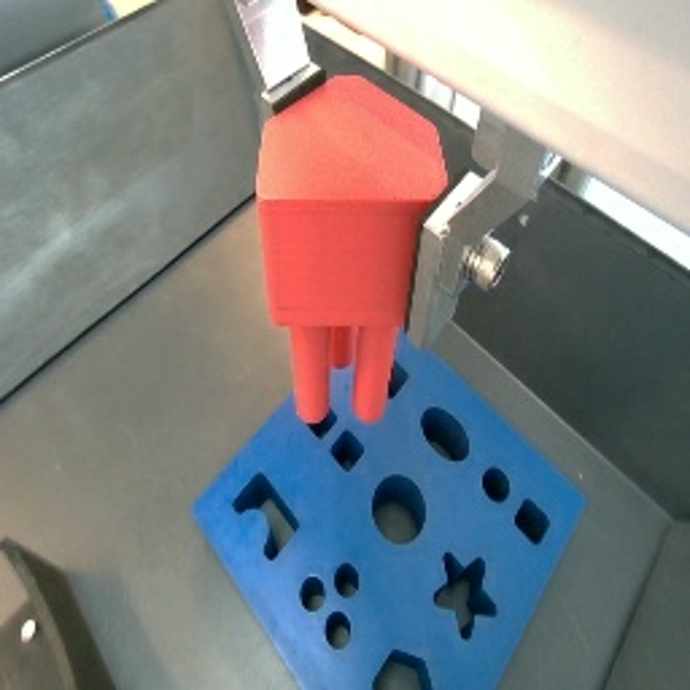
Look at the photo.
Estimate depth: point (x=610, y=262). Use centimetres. 32.3
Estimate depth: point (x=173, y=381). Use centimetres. 45.0
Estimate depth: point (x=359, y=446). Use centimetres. 36.8
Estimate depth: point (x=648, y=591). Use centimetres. 34.5
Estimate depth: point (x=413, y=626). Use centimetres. 30.0
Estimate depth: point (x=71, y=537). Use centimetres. 37.9
